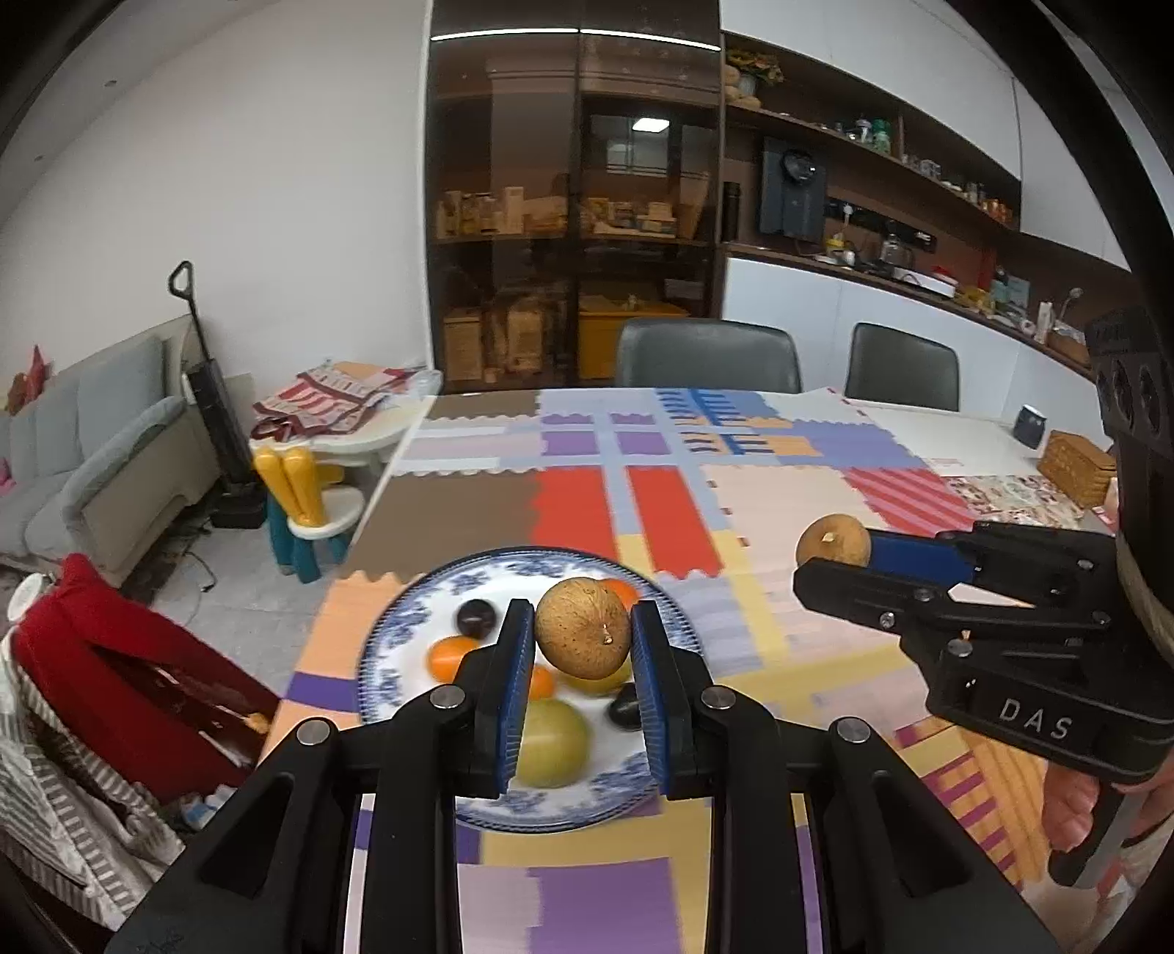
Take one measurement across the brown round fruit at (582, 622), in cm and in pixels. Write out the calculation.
Actual size ≈ 2.7 cm
Opposite edges: (582, 577), (582, 678)
Size in pixels = 678 - 577 = 101 px
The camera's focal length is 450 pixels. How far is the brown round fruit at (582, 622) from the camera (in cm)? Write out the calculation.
Distance from the camera = focal length * actual size / size in pixels = 450 * 2.7 / 101 = 12.0 cm
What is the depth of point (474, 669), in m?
0.09
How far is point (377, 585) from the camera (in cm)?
32.6
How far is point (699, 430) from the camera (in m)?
0.58
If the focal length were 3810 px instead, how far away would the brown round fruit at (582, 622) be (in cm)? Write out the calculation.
Distance from the camera = focal length * actual size / size in pixels = 3810 * 2.7 / 101 = 101.9 cm
